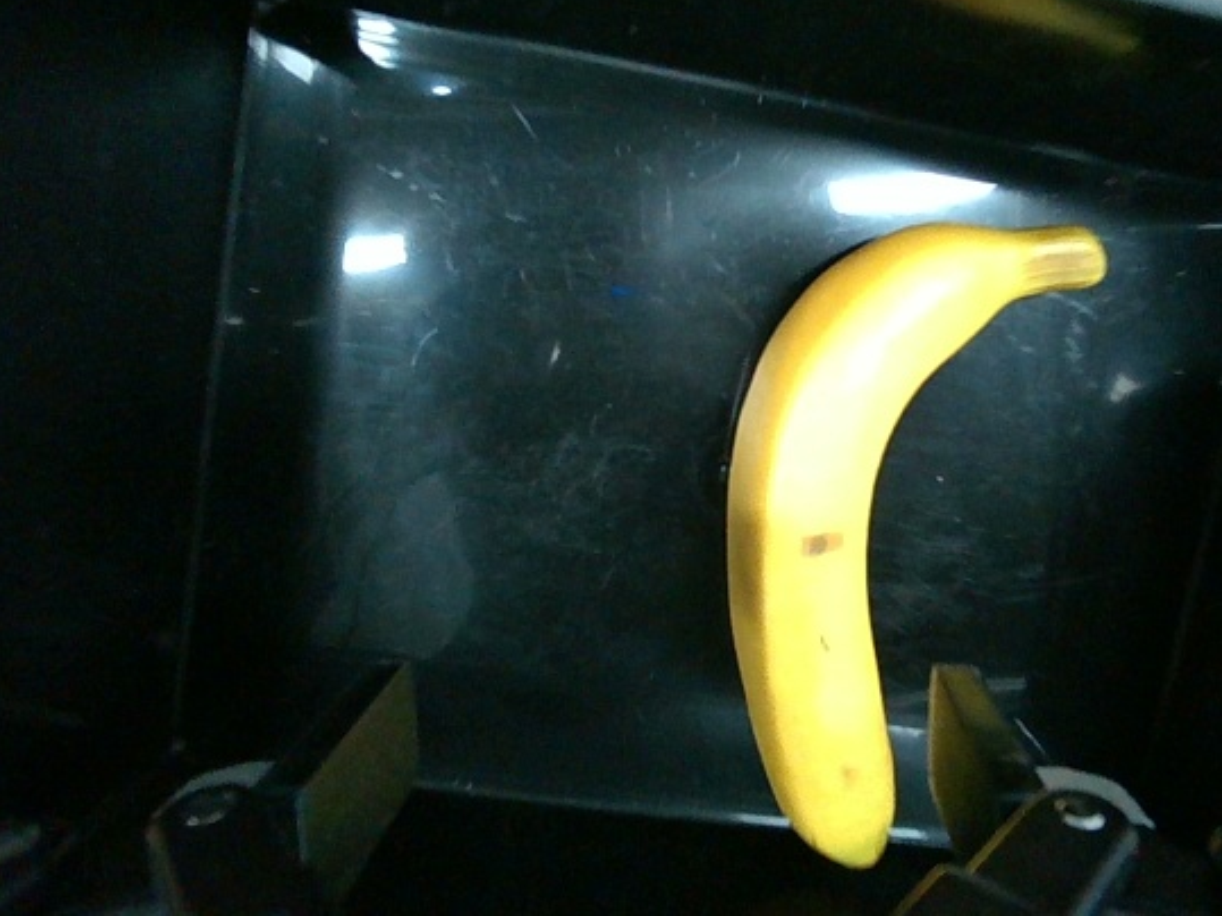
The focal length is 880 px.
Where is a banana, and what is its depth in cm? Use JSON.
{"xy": [905, 302], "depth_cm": 22.0}
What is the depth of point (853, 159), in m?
0.25
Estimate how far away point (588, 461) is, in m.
0.26
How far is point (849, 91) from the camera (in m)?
0.24
